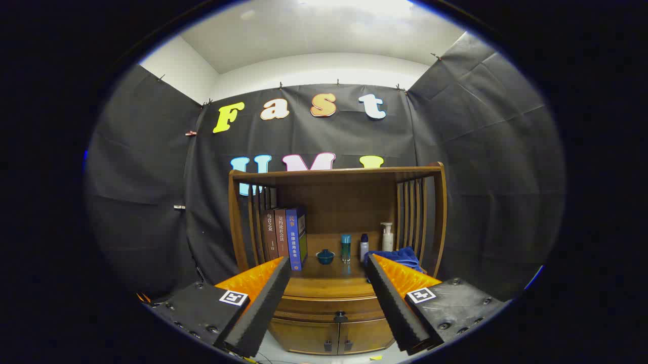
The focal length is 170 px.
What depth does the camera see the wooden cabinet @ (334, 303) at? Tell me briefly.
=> In this image, the depth of the wooden cabinet @ (334, 303) is roughly 0.327 m.
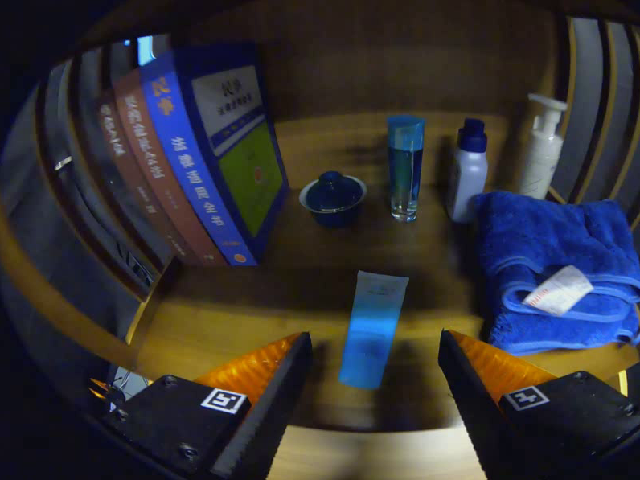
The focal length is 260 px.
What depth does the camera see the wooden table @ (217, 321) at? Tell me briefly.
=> In this image, the depth of the wooden table @ (217, 321) is roughly 0.240 m.
